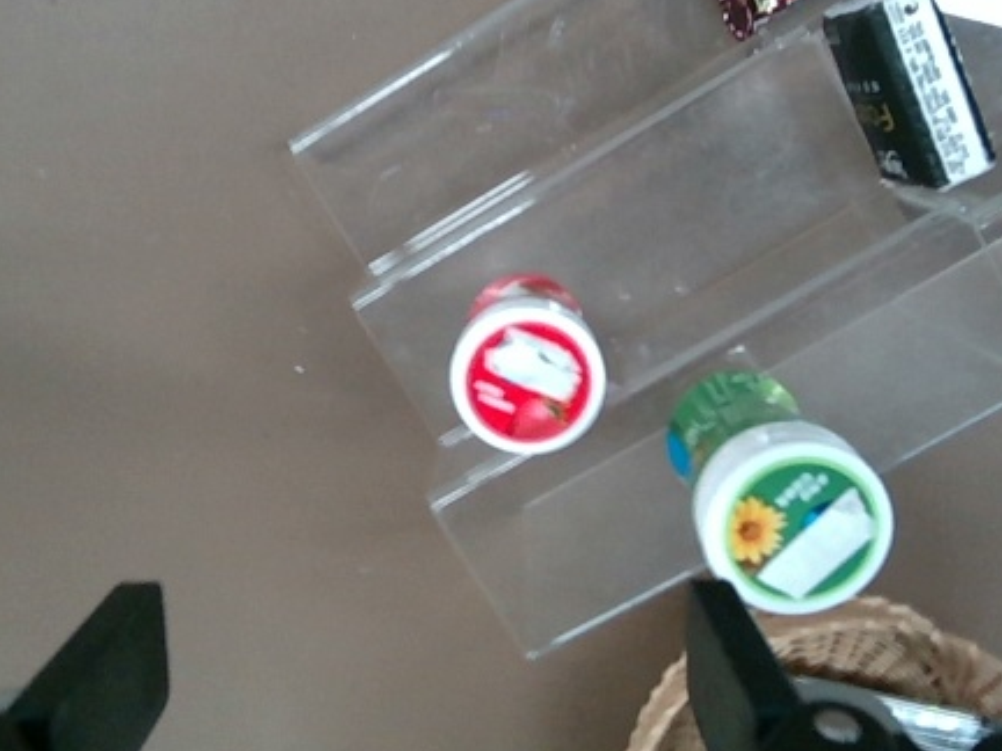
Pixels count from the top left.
If you pan a magnifier downward starting at the photo's top edge, which of the red bottle at (527, 367) or the green gum does it pass over first?
the red bottle
If the green gum stays put and the red bottle at (527, 367) is nudged so they touch, which way is the red bottle at (527, 367) nudged, left or right, as the camera sees it?
right
If the photo is flipped horizontally, on which side of the red bottle at (527, 367) would the green gum appear: left or right?
left
